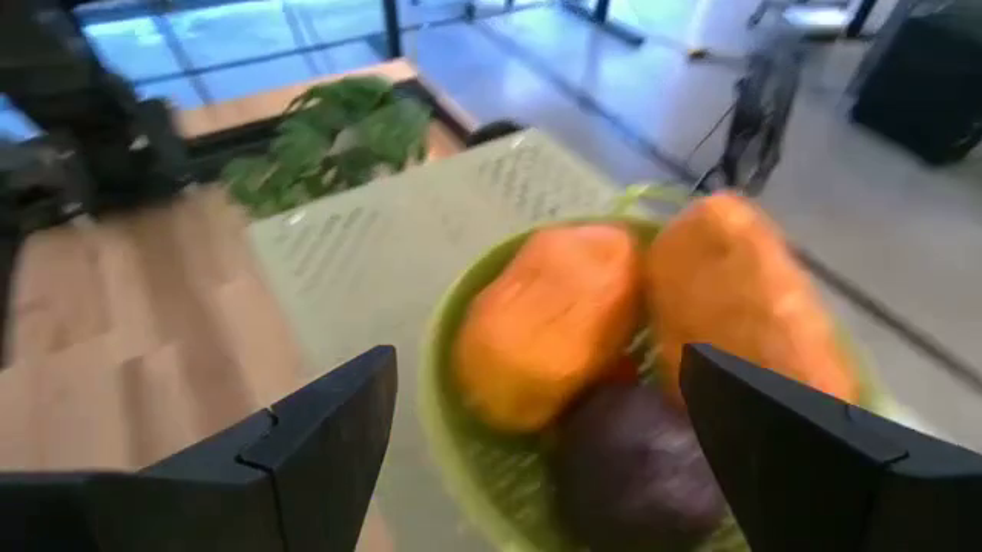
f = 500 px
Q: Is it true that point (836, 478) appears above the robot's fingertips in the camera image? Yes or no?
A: No.
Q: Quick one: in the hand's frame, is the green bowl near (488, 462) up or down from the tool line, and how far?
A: You'd move 6.4 centimeters down.
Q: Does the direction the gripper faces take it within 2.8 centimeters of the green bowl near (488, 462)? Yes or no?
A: no
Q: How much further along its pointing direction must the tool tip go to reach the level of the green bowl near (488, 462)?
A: The green bowl near (488, 462) is 4.0 centimeters ahead.
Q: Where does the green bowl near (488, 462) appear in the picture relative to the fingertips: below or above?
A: In the picture, the green bowl near (488, 462) is below the fingertips.
